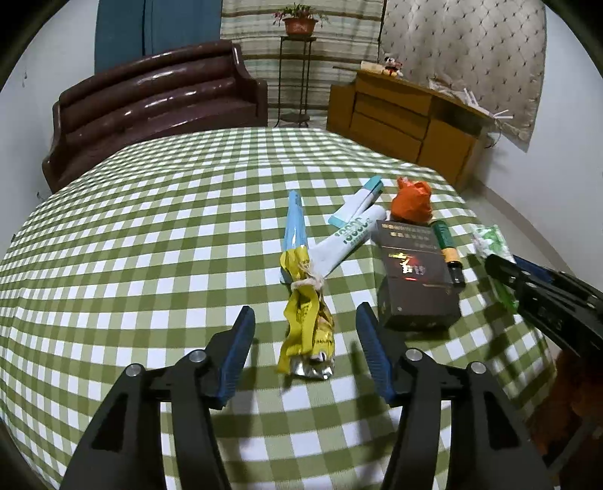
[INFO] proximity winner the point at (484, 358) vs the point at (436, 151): The point at (484, 358)
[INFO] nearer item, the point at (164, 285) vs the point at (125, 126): The point at (164, 285)
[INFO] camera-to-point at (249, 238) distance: 18.2 cm
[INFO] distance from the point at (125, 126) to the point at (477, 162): 269.6 cm
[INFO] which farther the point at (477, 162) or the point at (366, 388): The point at (477, 162)
